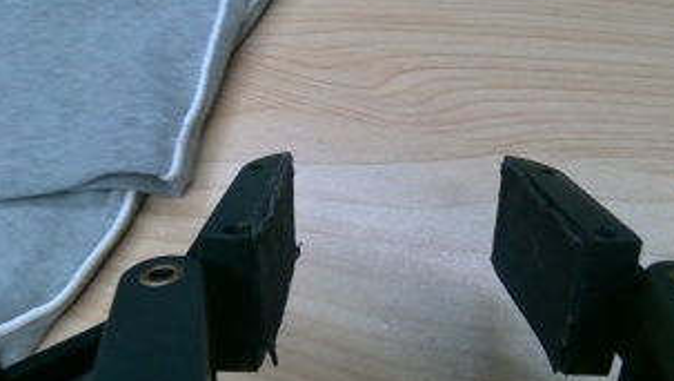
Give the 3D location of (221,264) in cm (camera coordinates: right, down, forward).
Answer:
(-1.7, 1.1, 7.4)

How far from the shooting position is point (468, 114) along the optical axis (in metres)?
0.154

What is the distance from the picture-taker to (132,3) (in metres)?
0.189

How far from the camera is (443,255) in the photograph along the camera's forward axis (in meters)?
0.131

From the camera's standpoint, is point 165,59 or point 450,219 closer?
point 450,219

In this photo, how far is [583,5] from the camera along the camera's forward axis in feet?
0.553

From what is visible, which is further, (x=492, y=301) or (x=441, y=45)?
(x=441, y=45)

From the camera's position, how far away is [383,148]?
153 mm

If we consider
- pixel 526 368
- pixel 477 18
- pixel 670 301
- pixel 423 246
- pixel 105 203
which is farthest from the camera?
pixel 477 18

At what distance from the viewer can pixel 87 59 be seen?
0.179 m

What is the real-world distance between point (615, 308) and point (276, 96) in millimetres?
131

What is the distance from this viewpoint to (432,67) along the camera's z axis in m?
0.167

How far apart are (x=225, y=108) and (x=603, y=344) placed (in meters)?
0.141

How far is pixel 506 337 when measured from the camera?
0.117 meters

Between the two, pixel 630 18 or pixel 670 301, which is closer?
pixel 670 301

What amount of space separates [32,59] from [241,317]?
0.163 m

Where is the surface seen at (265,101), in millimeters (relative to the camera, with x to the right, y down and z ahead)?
(-25, -32, 174)

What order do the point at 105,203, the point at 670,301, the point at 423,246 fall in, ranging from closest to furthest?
the point at 670,301 → the point at 423,246 → the point at 105,203

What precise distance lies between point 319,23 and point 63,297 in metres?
0.129

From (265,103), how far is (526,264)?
0.371 ft

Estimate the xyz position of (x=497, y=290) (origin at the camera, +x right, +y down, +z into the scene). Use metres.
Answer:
(0.041, 0.026, 0.123)

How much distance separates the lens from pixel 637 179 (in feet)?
0.430
